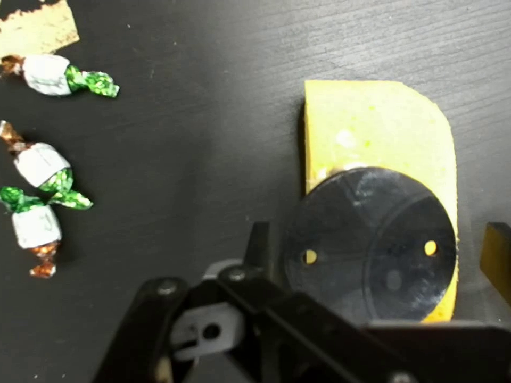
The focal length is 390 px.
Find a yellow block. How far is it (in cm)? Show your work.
Position in the image: (377, 125)
Endpoints: (306, 159), (455, 159)
Apparent span = 455 - 306 = 149 px
Real span ≈ 7.5 cm
Distance = focal length × real span / apparent span = 390 × 7.5 / 149 = 19.6 cm
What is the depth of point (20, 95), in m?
0.227
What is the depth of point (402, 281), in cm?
16.0
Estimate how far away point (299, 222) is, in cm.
15.7
